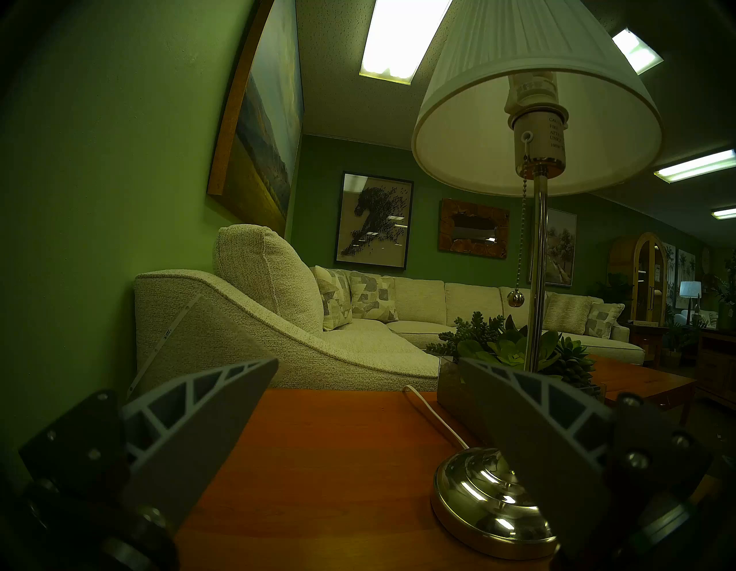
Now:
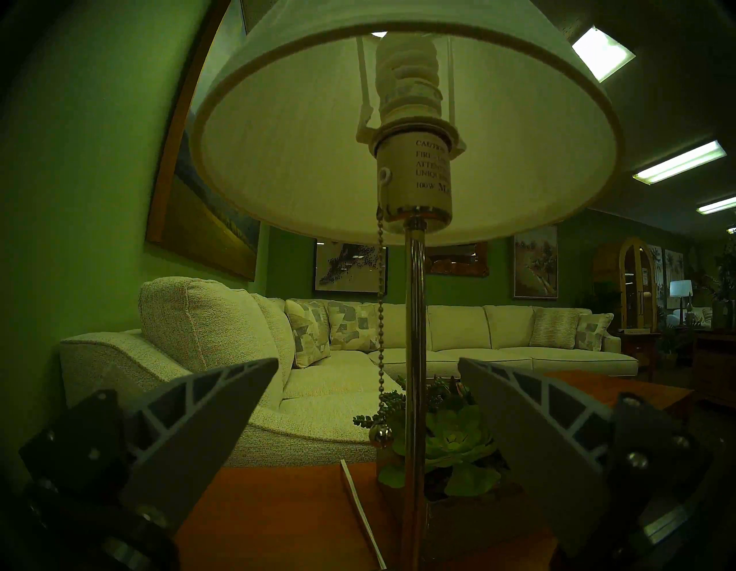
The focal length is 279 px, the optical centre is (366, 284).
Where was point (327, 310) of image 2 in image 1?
[349, 279]
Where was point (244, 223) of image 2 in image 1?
[279, 189]
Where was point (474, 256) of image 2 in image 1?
[492, 239]
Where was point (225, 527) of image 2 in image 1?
[324, 430]
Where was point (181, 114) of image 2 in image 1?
[242, 76]
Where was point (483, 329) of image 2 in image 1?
[497, 309]
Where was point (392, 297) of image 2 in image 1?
[411, 272]
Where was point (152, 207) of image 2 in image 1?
[214, 161]
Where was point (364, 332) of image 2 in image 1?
[384, 303]
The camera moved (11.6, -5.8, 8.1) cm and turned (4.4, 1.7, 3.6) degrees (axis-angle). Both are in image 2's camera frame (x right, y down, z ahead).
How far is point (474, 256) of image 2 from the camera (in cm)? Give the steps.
In image 1: (492, 239)
Lens distortion: small
Without the rotation = (492, 239) rotated by (-4.4, -1.7, -3.6) degrees = (479, 254)
Parallax in x = 479 - 474 = 5 px, too small to triangulate
Estimated depth ~ 315.8 cm
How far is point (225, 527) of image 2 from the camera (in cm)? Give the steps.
In image 1: (324, 430)
Lens distortion: too large to triangulate
Estimated depth ~ 28.1 cm
